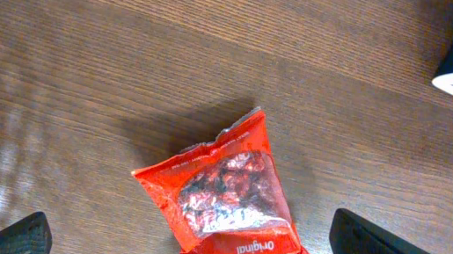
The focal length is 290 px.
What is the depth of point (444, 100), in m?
0.25
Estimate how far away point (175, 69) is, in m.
0.23
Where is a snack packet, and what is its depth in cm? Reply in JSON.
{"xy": [214, 186], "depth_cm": 21.3}
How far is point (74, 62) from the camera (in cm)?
22.6
